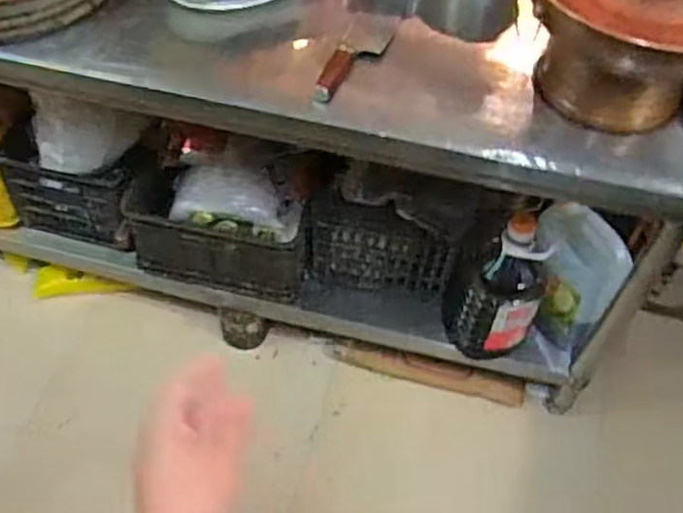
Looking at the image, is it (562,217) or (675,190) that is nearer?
(675,190)

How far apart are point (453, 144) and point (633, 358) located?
847 mm

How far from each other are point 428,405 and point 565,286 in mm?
386

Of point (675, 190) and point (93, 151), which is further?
point (93, 151)

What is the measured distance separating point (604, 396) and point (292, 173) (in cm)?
81.9

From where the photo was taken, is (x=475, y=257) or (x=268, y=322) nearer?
(x=475, y=257)

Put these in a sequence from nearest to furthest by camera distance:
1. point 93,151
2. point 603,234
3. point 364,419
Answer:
point 603,234, point 93,151, point 364,419

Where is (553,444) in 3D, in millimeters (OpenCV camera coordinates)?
(436, 389, 1500)

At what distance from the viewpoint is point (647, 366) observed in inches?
62.23

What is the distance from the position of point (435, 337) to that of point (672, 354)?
1.741 ft

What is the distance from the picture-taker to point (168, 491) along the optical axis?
421 mm

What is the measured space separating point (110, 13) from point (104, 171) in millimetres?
382

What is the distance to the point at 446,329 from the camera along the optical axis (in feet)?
4.871

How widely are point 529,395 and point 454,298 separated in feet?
0.939

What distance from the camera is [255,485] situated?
4.965 feet

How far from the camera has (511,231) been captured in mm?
1253

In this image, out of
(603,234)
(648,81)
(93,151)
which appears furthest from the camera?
(93,151)

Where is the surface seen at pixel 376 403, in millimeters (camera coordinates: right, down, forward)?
(72, 316, 1537)

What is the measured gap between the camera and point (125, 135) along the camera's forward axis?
1.414 metres

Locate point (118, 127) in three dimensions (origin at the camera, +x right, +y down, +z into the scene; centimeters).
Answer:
(-43.4, -25.0, 139.9)

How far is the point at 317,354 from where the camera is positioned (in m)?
1.576

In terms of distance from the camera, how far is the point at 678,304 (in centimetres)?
160.2

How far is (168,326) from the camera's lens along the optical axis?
1.581 meters
